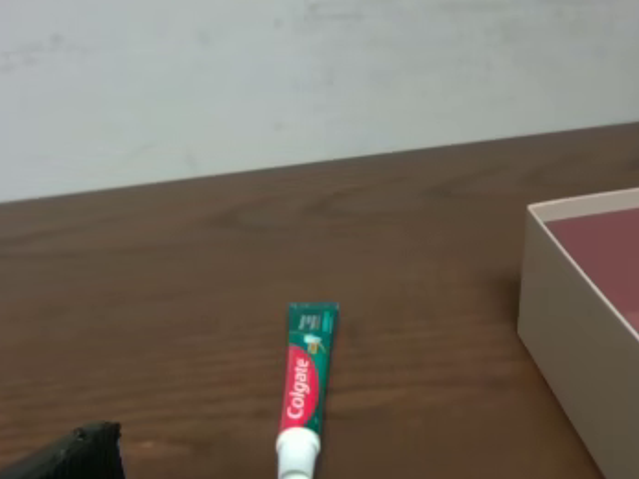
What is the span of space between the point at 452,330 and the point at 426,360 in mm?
32

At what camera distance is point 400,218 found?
0.51 meters

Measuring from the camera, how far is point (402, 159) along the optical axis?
2.010 ft

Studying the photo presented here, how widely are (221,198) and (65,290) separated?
0.535 ft

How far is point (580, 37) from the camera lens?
1.915 ft

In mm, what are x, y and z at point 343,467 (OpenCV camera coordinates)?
(13, 113, 298)

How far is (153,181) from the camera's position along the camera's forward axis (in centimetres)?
62.1

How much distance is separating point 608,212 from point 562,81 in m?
0.34

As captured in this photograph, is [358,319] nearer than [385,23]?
Yes

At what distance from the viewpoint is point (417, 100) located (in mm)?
602

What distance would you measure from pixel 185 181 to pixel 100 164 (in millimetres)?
79

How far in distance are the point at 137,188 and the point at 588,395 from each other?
18.49 inches

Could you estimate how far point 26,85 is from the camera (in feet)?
1.85

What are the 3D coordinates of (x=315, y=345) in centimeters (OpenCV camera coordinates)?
(-0.1, 6.2, 35.4)

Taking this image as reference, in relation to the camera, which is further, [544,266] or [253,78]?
[253,78]

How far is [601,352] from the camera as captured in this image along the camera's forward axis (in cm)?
25.8

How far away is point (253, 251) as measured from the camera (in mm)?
487

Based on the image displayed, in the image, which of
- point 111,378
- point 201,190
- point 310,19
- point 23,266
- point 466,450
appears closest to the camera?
point 466,450

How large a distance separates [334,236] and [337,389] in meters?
0.17

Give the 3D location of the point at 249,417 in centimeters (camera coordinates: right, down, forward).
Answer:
(-3.7, 9.7, 33.5)

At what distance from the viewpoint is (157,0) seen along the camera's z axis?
0.54 meters

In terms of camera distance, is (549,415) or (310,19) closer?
(549,415)

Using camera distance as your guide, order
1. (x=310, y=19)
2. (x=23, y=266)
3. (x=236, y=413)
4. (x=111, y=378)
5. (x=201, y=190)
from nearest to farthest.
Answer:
1. (x=236, y=413)
2. (x=111, y=378)
3. (x=23, y=266)
4. (x=310, y=19)
5. (x=201, y=190)
